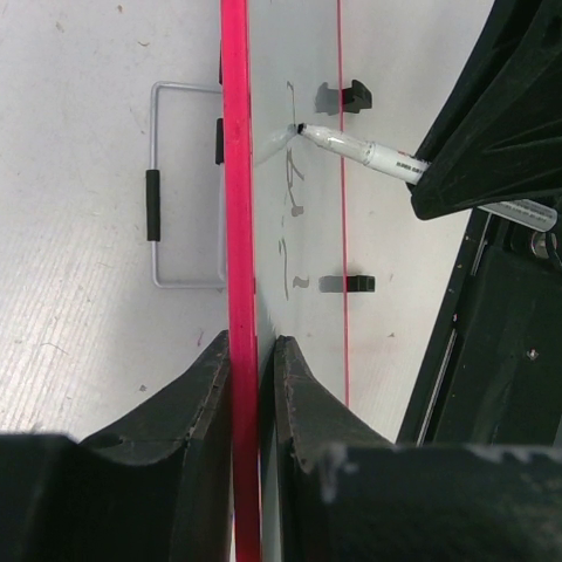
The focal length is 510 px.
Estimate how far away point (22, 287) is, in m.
0.35
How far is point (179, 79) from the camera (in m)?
0.38
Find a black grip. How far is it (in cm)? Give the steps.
Pixel: (151, 172)
Edges: (152, 170), (152, 240)
Apparent size = 240 - 170 = 70 px
True size ≈ 5.2 cm
Depth = focal length × true size / apparent size = 510 × 5.2 / 70 = 37.9 cm
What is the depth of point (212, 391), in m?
0.10
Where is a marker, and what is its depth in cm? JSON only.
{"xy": [382, 158], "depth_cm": 19.8}
